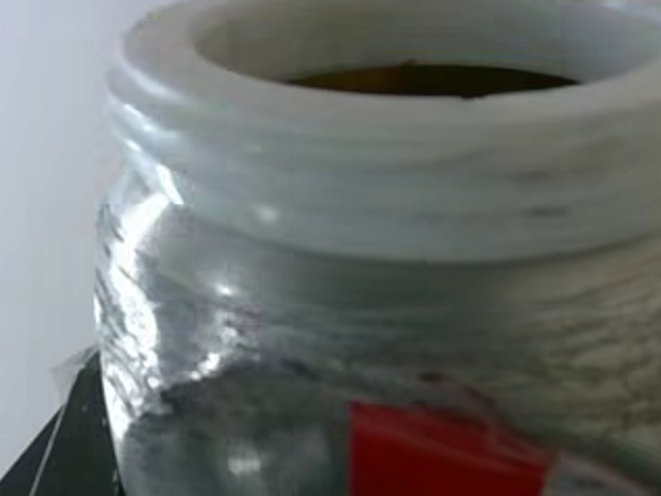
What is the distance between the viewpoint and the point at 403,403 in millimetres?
54

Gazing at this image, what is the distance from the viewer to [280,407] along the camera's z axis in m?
0.054

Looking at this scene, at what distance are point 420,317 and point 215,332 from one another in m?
0.014

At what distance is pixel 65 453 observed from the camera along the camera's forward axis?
6.8 centimetres

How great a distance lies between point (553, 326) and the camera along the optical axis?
0.054 m

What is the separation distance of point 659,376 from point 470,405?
1.4 centimetres

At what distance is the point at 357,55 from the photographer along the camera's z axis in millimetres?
71

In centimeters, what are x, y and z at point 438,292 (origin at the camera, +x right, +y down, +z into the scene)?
(0.7, 0.3, 5.3)

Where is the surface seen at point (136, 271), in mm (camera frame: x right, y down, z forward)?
(-14, 2, 59)

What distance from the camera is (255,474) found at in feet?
0.182

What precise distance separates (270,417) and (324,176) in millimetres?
16

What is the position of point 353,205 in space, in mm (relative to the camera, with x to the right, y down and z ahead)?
(1, -3, 52)

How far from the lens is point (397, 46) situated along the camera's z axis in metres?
0.071

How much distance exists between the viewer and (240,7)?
0.067 m

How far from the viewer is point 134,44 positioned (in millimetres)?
62
